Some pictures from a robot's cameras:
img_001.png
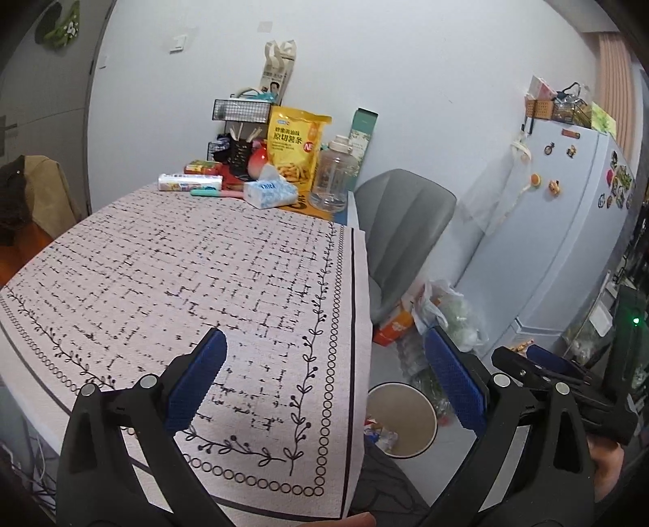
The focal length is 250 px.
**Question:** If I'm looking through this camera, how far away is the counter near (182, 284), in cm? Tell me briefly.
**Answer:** The counter near (182, 284) sits about 34.5 centimetres away.

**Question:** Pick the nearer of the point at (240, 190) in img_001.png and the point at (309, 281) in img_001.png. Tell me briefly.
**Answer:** That's the point at (309, 281) in img_001.png.

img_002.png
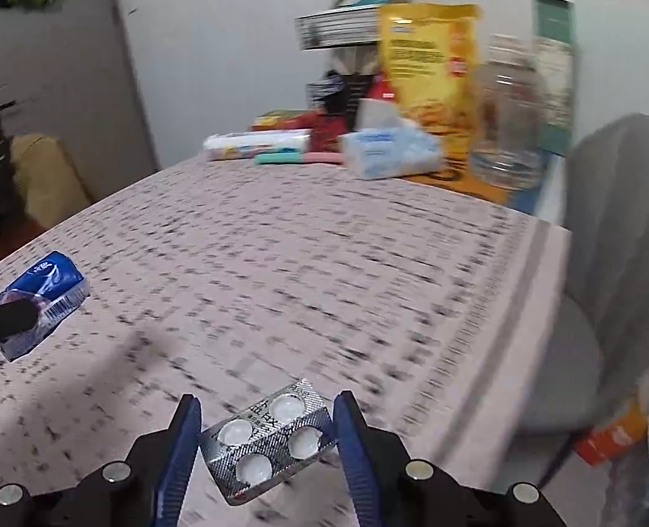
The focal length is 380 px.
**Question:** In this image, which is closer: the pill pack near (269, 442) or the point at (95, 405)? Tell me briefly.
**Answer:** It looks like the pill pack near (269, 442) is nearer.

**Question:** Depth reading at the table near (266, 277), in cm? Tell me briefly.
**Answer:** The camera is 34.7 centimetres from the table near (266, 277).

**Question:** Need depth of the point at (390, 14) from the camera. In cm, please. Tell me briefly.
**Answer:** It's roughly 58.2 centimetres from the lens.

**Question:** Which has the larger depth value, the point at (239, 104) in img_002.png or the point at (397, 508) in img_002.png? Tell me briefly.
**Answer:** The point at (239, 104) in img_002.png sits farther back.

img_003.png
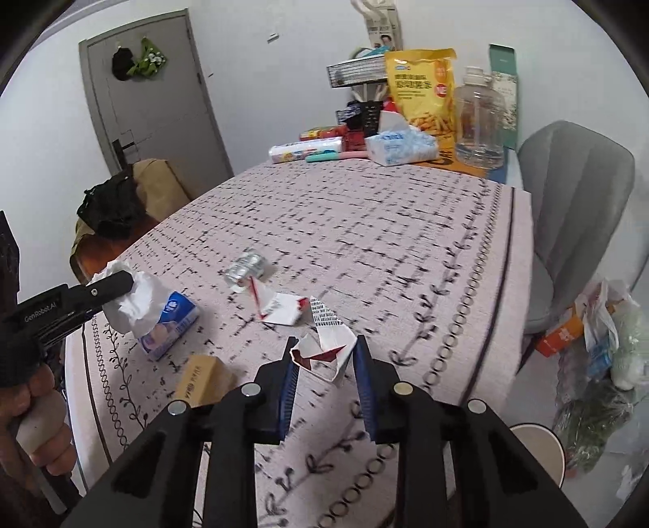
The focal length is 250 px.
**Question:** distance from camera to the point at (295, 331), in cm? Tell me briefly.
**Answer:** Its depth is about 20.5 centimetres.

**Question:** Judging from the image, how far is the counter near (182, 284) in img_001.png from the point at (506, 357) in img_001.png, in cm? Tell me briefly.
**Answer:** Just about 42.1 centimetres.

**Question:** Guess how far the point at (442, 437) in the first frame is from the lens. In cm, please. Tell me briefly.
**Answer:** Maybe 86.8 centimetres.

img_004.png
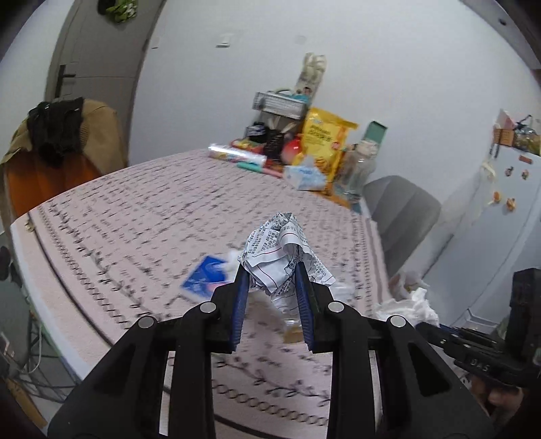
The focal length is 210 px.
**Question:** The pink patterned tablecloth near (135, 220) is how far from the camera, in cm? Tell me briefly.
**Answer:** I'd estimate 30.9 centimetres.

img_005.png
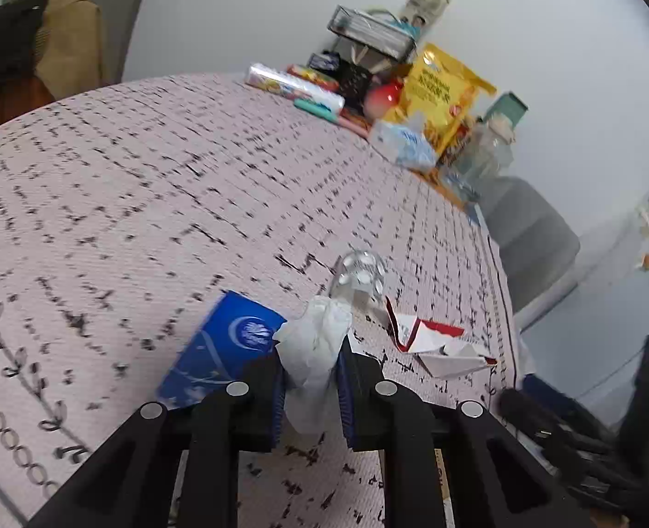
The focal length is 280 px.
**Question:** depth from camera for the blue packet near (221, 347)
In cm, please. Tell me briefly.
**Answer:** I'd estimate 12.2 centimetres.

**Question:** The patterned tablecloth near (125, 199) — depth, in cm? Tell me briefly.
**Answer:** That's 16.9 centimetres.

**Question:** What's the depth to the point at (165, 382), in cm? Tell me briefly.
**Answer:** I'd estimate 9.8 centimetres.

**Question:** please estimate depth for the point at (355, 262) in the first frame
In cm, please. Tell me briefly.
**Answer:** That's 53.6 centimetres.

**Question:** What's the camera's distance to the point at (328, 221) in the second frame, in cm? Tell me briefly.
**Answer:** Looks like 43.3 centimetres.

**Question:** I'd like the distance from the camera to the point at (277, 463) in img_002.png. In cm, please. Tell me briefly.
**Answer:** Around 10.8 centimetres.

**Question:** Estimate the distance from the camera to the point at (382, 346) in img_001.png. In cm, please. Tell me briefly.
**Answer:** Its depth is about 131.4 centimetres.

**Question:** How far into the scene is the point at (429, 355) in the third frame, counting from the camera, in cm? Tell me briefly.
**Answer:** Roughly 16.6 centimetres.

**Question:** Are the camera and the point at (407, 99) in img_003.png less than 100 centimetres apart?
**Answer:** Yes.

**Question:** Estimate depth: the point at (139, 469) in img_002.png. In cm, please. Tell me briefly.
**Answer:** Roughly 6.7 centimetres.

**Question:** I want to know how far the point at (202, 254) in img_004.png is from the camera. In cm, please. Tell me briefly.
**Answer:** About 29.9 centimetres from the camera.

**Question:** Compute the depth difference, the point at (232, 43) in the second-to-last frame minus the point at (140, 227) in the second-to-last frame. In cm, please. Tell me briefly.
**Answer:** The gap is 65.6 centimetres.

